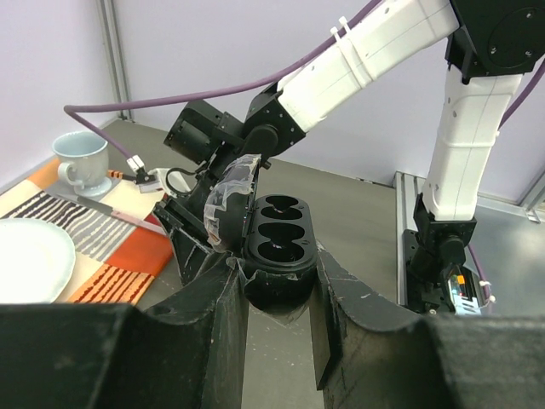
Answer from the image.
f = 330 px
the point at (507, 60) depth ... 0.301 metres
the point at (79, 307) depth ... 0.034 metres
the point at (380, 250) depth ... 0.597 metres
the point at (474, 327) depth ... 0.032 metres
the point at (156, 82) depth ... 0.826 metres
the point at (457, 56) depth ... 0.347 metres
